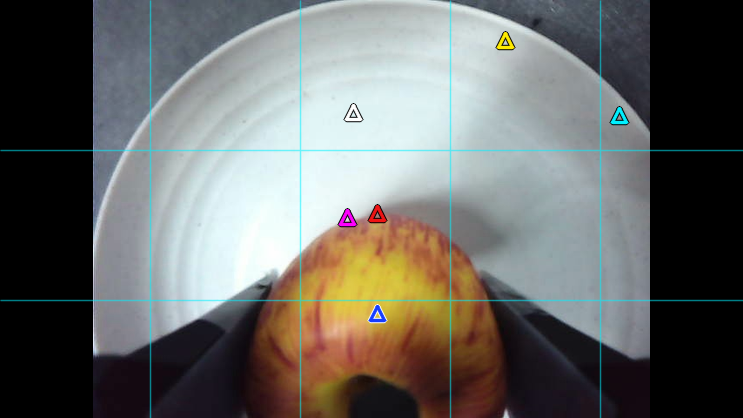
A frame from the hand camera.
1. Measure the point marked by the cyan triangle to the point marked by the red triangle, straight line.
0.084 meters
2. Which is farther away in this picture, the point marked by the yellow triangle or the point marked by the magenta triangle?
the point marked by the magenta triangle
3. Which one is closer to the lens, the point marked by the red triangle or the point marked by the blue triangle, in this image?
the point marked by the blue triangle
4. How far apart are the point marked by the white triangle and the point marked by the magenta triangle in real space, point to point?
0.038 meters
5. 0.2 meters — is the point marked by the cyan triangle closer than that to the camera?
yes
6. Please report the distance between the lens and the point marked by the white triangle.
0.140 meters
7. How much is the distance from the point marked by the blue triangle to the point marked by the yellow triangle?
0.092 meters
